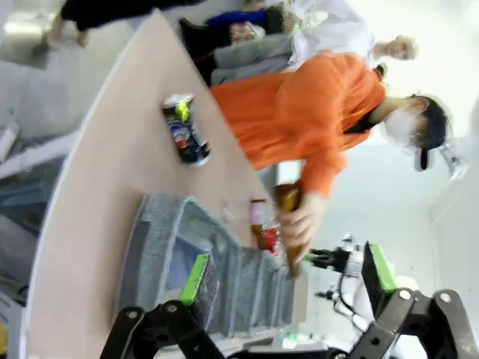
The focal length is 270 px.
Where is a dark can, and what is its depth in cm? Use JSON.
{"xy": [191, 146], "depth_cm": 49.8}
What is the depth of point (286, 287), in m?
1.079
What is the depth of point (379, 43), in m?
1.192
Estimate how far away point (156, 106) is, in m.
0.457
